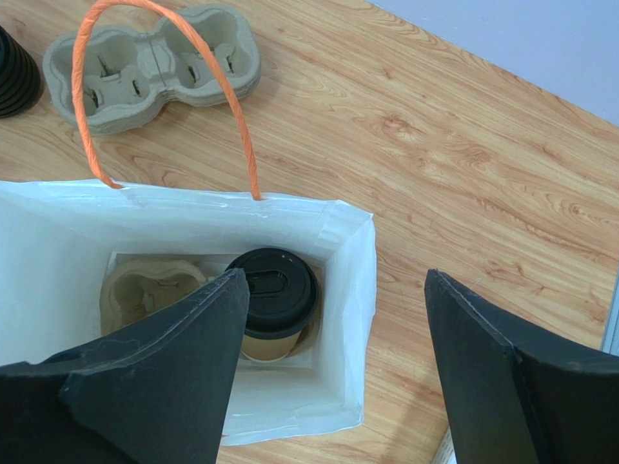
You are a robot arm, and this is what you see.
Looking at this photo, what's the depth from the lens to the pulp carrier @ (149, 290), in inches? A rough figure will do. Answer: around 17 in
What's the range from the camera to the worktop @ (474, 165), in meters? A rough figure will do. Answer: around 0.54 m
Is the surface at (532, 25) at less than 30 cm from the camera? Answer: no
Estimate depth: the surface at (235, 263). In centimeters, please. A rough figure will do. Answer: around 38 cm
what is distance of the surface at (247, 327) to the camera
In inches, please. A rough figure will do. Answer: around 14 in
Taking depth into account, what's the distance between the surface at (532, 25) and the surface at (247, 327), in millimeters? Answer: around 483 mm
